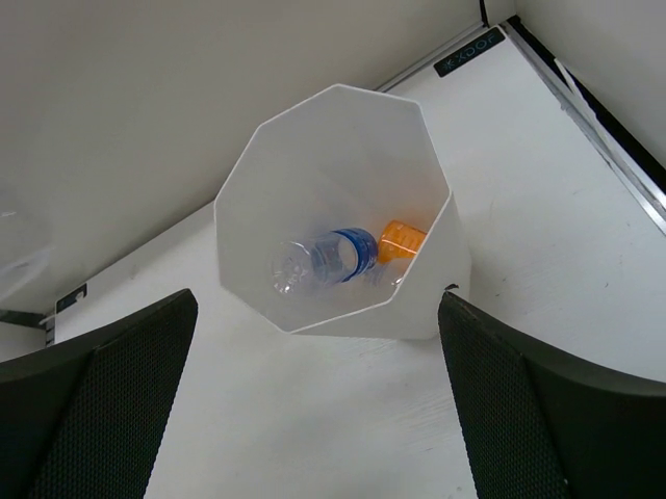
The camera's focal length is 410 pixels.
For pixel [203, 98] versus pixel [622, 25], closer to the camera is pixel [622, 25].
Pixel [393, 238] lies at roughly 54.4cm from the camera.
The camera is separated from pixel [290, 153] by 41.1cm.
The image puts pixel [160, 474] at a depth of 68.0cm.
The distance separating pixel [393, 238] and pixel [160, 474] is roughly 55.7cm.
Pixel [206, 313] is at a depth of 74.0cm.
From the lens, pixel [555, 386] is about 7.1cm away.
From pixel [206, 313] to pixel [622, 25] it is 71.7cm.
